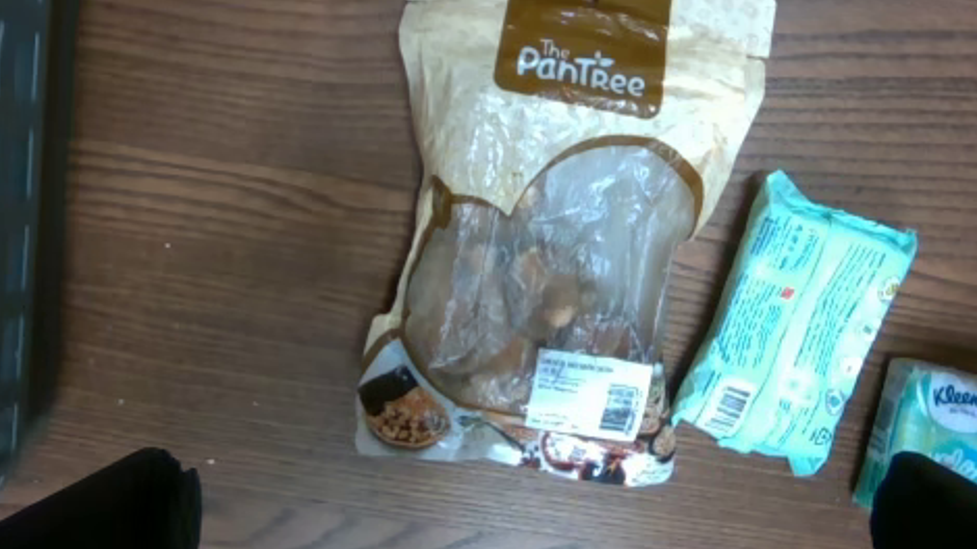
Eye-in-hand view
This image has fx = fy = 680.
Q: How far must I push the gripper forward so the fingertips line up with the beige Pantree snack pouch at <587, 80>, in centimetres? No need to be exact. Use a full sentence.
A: Along the gripper's pointing direction, the beige Pantree snack pouch at <587, 80> lies ahead of the fingertips by 21 centimetres.
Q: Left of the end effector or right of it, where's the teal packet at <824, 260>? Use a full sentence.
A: Horizontally, the teal packet at <824, 260> is offset from the gripper to the right.
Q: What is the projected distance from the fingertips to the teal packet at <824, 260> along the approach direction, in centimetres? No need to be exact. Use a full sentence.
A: Ignoring sideways offset, the teal packet at <824, 260> is ahead of the fingertips along the gripper's pointing direction by 19 centimetres.
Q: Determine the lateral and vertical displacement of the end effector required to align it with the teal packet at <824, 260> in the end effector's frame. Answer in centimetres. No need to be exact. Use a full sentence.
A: The sideways and vertical offset from the gripper's axis to the teal packet at <824, 260> is 13 centimetres right and 6 centimetres down.
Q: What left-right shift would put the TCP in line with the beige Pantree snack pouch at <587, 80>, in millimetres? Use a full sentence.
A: Seen from the wrist camera, the beige Pantree snack pouch at <587, 80> is offset from the fingertips by 30 millimetres right.
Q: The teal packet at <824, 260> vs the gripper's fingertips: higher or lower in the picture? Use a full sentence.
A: In the picture, the teal packet at <824, 260> appears higher than the gripper's fingertips.
